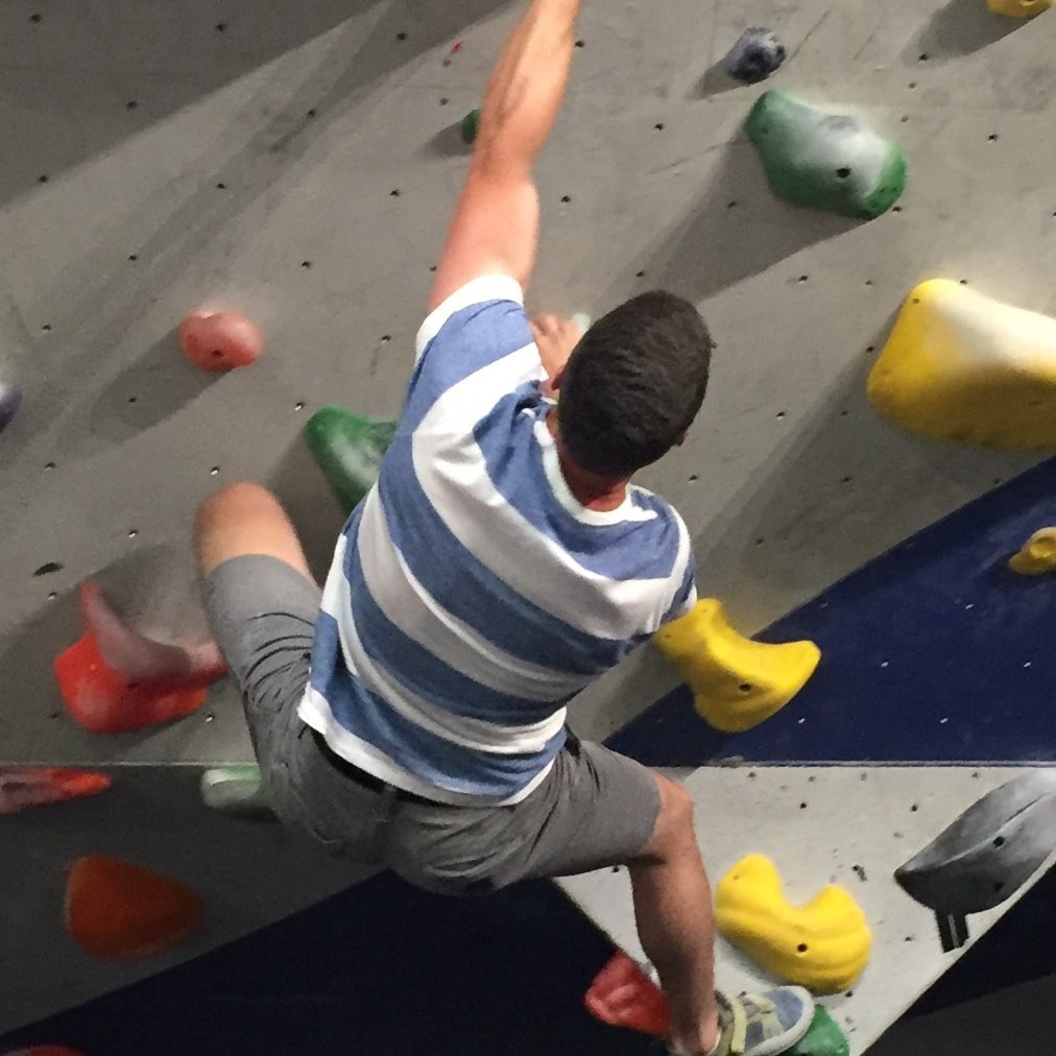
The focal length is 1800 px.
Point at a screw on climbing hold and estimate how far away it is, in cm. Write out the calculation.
Pixel: (220, 340)
Edges: (180, 337), (263, 344)
Span in pixels = sqrt((263 - 180)^2 + (344 - 337)^2) = 83 px
Physical span ≈ 12.8 cm
Distance from the camera = focal length * physical span / span in pixels = 1800 * 12.8 / 83 = 277.6 cm
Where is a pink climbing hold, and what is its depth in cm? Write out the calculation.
Pixel: (129, 674)
Edges: (56, 656), (204, 689)
Span in pixels = sqrt((204 - 56)^2 + (689 - 656)^2) = 152 px
Physical span ≈ 26.0 cm
Distance from the camera = focal length * physical span / span in pixels = 1800 * 26.0 / 152 = 307.9 cm
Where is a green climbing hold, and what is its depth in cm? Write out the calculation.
Pixel: (824, 159)
Edges: (749, 118), (898, 196)
Span in pixels = sqrt((898 - 749)^2 + (196 - 118)^2) = 168 px
Physical span ≈ 25.1 cm
Distance from the camera = focal length * physical span / span in pixels = 1800 * 25.1 / 168 = 268.9 cm
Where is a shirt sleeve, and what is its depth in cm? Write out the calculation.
Pixel: (474, 349)
Edges: (411, 422), (523, 291)
Span in pixels = sqrt((523 - 411)^2 + (422 - 291)^2) = 172 px
Physical span ≈ 22.4 cm
Distance from the camera = focal length * physical span / span in pixels = 1800 * 22.4 / 172 = 234.4 cm
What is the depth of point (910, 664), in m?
3.261
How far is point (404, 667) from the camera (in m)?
2.451
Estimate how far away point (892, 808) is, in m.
3.466
